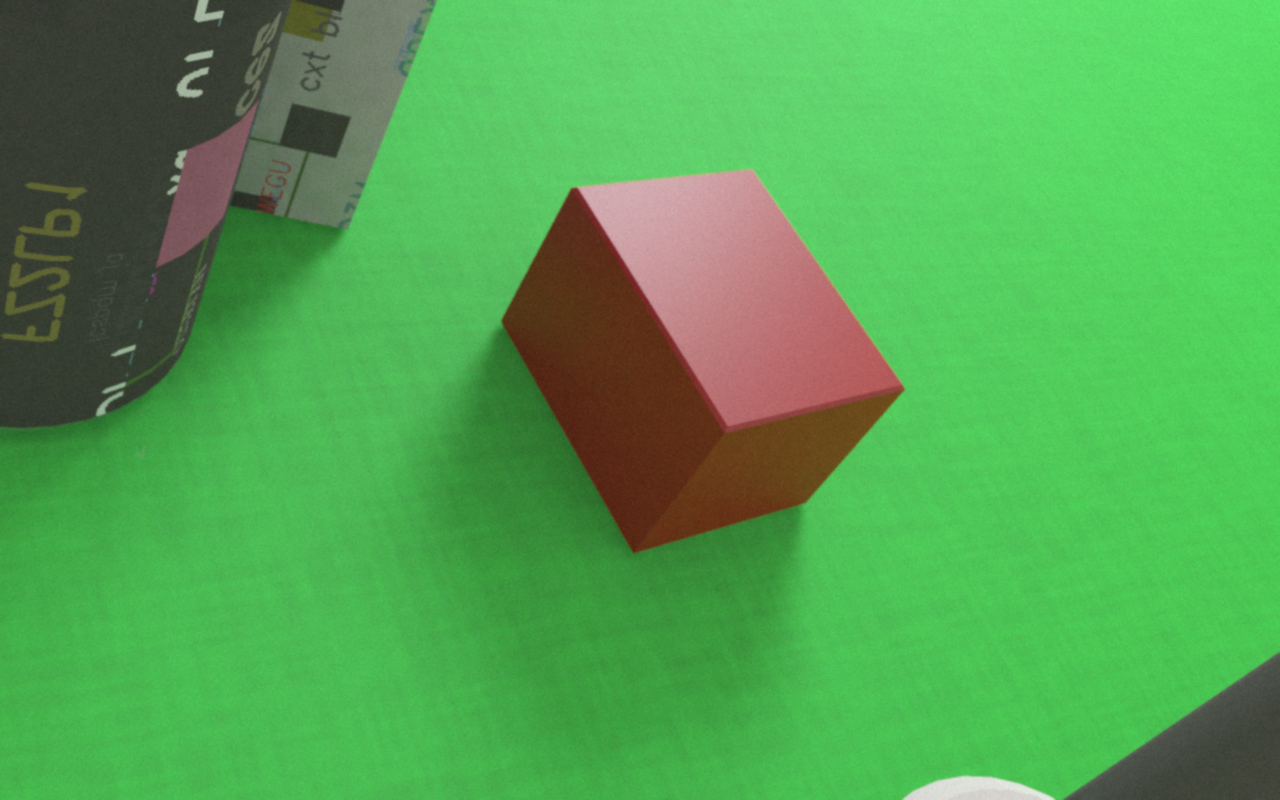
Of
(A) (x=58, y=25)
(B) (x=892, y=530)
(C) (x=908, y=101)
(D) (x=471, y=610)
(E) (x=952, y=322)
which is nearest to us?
(A) (x=58, y=25)

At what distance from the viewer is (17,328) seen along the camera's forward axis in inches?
9.16

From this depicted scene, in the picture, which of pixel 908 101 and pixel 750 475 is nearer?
pixel 750 475

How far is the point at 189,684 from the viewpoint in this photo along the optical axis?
24.2 centimetres

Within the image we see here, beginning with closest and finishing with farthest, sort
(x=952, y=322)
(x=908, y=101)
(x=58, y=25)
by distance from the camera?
(x=58, y=25)
(x=952, y=322)
(x=908, y=101)

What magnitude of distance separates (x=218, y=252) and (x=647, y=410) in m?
0.095

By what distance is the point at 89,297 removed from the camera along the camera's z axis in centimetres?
23.2

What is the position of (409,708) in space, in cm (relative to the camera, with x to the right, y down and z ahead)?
(-4.0, 5.4, 25.6)

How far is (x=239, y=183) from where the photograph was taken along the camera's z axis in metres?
0.305

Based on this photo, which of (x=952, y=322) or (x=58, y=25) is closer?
(x=58, y=25)

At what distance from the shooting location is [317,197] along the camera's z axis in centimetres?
31.0

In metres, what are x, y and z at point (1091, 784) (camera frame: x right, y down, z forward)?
(0.066, 0.056, 0.216)

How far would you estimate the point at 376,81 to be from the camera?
28.8 cm

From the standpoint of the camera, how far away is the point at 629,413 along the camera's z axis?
28.9cm

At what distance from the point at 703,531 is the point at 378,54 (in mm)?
115

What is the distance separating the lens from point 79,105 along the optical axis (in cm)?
20.0

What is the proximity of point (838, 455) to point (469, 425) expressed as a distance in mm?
77

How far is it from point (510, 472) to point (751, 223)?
2.84 inches

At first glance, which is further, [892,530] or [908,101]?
[908,101]

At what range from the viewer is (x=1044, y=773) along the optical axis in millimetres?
307

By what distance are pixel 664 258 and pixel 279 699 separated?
110mm

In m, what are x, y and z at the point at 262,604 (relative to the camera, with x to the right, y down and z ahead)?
(-0.066, 0.036, 0.257)

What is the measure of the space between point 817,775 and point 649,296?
0.319ft
